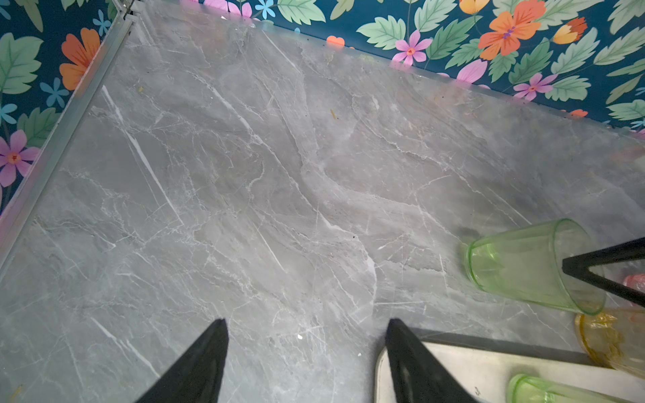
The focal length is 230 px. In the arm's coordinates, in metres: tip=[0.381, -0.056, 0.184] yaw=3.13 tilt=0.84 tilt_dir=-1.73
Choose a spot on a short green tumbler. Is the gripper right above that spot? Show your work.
Short green tumbler: pixel (514, 261)
Going straight down, the gripper lands at: (282, 309)
Error right in the picture ≈ 0.234 m
Error up in the picture ≈ 0.045 m
Picture right, in the arm's axes = (cos(yaw), sin(yaw)) = (cos(3.13), sin(3.13)) = (-1.000, 0.012)
Picture up, in the arm's axes = (-sin(yaw), cos(yaw)) = (-0.012, -1.000)
Move = error right · picture right + error up · picture up = 0.234 · (-1.000, 0.012) + 0.045 · (-0.012, -1.000) = (-0.235, -0.042) m
Target = tip + move = (0.381, -0.056) + (-0.235, -0.042) = (0.146, -0.098) m
Distance to move = √((-0.235)² + (-0.042)²) = 0.239 m
Lined up (within 0.02 m)? 0.239 ≥ 0.02, so no
